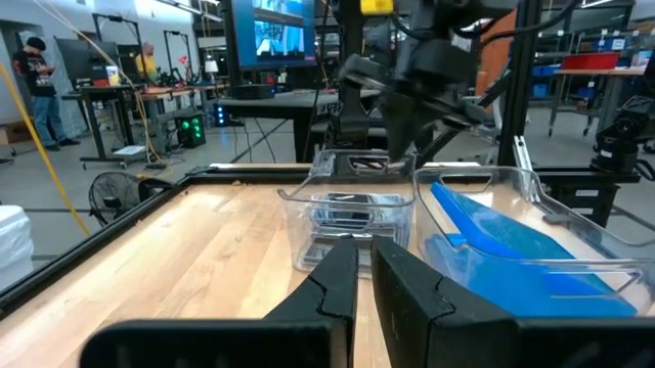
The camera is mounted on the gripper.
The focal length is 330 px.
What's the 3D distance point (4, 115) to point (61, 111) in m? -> roughly 0.65 m
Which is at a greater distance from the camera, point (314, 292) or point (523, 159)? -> The farther one is point (523, 159).
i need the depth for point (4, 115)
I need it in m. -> Estimated at 4.01 m.
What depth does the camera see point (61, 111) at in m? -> Point (61, 111) sits about 4.08 m away.
